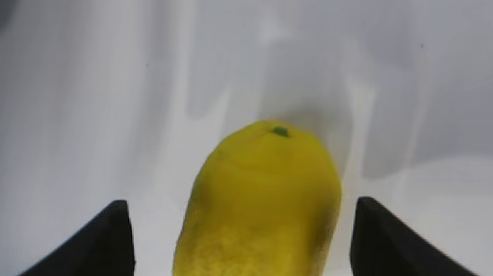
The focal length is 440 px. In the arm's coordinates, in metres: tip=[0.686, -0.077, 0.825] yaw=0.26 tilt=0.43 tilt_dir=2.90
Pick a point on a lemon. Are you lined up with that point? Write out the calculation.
Lemon: at (258, 232)
Spot straight below the gripper: (239, 229)
Error right in the image ≈ 0.008 m
Error up in the image ≈ 0.002 m
Image right, in the arm's axes = (cos(yaw), sin(yaw)) = (cos(0.26), sin(0.26)) = (0.966, 0.257)
Image up, in the arm's axes = (-sin(yaw), cos(yaw)) = (-0.257, 0.966)
Move = error right × image right + error up × image up = 0.008 × (0.966, 0.257) + 0.002 × (-0.257, 0.966) = (0.007, 0.004) m
Target = tip + move = (0.686, -0.077) + (0.007, 0.004) = (0.693, -0.073) m
Length of the move = √(0.007² + 0.004²) = 0.008 m
Lined up (within 0.02 m)? 0.008 < 0.02, so yes
